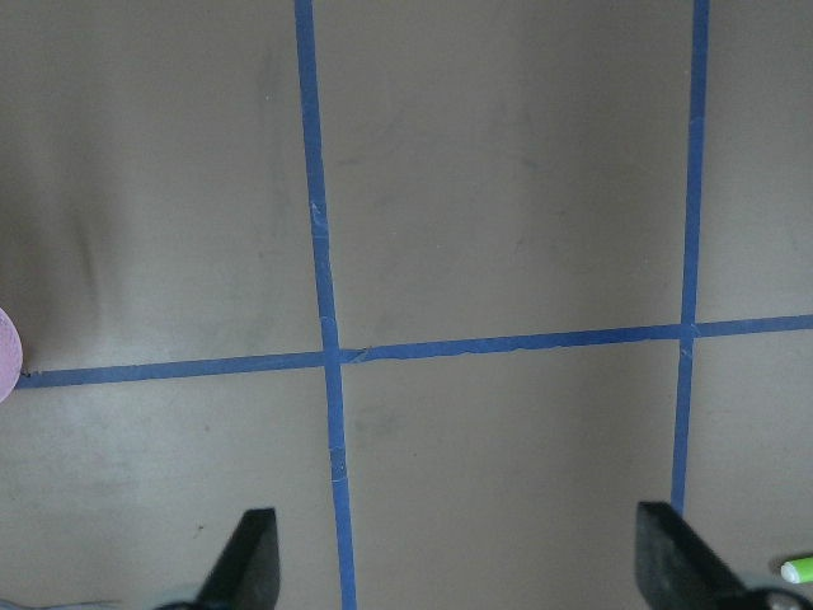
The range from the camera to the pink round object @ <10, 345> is 0.34 m.
